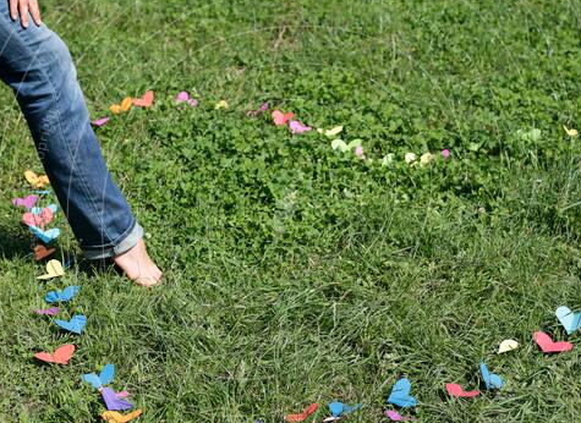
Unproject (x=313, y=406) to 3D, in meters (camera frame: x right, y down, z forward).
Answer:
(0.06, 0.53, 2.76)

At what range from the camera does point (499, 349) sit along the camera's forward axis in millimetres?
2956

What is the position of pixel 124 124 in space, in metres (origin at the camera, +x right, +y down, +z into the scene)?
(-0.68, -0.35, 4.13)

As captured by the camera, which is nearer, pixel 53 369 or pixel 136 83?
pixel 53 369

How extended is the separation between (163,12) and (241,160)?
152cm

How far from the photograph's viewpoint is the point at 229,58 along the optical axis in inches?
183

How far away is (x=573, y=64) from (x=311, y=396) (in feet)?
7.47

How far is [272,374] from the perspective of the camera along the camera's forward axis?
289cm

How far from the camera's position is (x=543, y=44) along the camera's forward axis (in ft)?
15.1

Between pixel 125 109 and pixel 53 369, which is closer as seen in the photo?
pixel 53 369

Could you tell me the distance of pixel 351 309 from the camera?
10.1ft

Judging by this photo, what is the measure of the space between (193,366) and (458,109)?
1.76m

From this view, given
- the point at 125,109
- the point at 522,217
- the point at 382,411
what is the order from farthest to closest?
1. the point at 125,109
2. the point at 522,217
3. the point at 382,411

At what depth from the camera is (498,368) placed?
289 cm

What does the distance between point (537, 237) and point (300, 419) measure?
1126mm

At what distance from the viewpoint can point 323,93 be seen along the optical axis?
14.0 feet

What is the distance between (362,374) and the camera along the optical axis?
2.90 meters

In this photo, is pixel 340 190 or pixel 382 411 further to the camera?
pixel 340 190

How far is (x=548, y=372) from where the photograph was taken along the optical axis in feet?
9.42

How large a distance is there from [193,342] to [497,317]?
0.92 m

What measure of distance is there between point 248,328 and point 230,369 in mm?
197

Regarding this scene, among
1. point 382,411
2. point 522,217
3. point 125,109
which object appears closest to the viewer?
point 382,411

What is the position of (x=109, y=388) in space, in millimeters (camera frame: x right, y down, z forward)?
(-510, 498, 2829)
